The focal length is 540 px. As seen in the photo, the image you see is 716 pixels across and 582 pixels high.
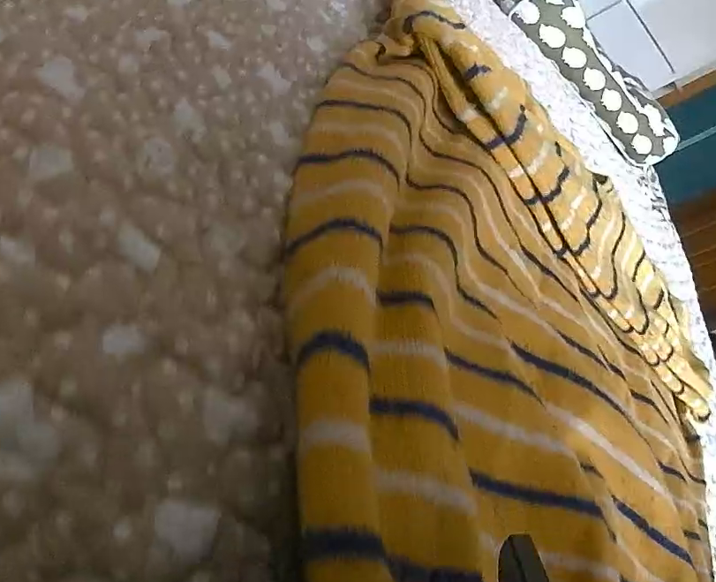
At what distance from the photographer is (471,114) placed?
30.5 centimetres

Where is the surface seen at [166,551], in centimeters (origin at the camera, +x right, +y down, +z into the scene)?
(-4.0, 4.9, 9.5)

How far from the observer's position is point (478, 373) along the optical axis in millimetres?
184

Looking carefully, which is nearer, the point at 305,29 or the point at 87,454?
the point at 87,454

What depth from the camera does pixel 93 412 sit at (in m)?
0.10

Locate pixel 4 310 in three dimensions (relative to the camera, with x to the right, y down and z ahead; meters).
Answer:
(-0.069, 0.000, 0.091)

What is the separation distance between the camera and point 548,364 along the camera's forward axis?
0.749 feet

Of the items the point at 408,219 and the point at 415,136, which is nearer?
the point at 408,219

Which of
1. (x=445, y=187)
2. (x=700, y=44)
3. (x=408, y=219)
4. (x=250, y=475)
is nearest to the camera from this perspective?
(x=250, y=475)

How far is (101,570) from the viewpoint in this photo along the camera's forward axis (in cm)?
8.5

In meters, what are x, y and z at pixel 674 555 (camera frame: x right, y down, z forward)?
(0.175, 0.140, 0.237)

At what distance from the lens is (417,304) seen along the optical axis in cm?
16.7

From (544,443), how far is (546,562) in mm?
44

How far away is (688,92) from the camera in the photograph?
247.0cm

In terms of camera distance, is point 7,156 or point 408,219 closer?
point 7,156

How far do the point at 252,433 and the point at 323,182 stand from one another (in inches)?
3.52

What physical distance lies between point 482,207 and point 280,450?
0.550 feet

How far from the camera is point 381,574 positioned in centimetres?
9.8

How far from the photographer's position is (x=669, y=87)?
2.46 m

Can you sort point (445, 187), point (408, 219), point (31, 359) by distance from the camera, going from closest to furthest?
point (31, 359) → point (408, 219) → point (445, 187)

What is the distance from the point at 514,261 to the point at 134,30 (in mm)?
198

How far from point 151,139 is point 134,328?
0.06 m

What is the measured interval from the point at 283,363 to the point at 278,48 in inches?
6.11
